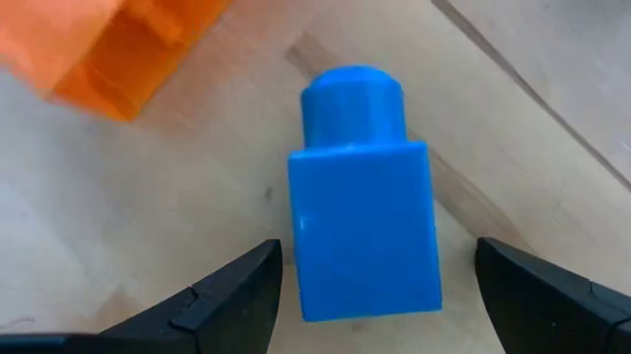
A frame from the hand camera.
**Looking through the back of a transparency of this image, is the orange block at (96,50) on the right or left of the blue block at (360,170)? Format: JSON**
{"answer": "right"}

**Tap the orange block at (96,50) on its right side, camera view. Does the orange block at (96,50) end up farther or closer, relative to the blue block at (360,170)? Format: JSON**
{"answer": "farther"}

